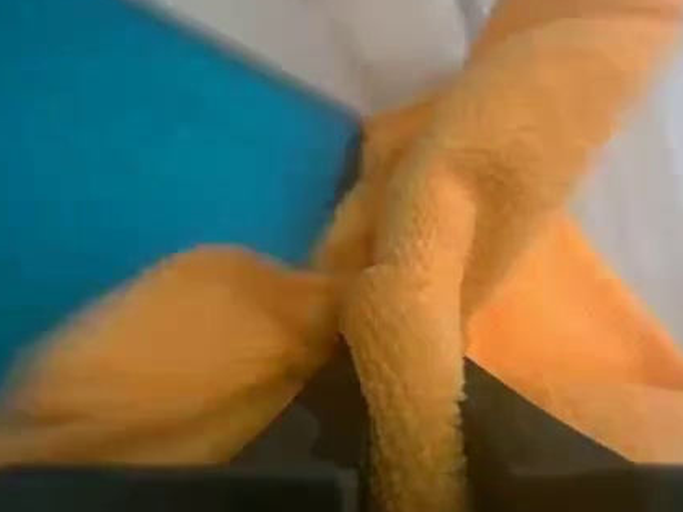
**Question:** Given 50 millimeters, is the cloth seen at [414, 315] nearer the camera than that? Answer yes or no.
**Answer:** no

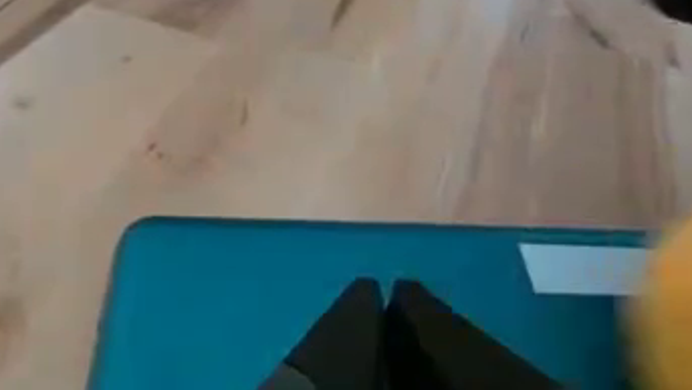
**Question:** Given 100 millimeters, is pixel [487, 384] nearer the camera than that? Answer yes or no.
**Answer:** yes

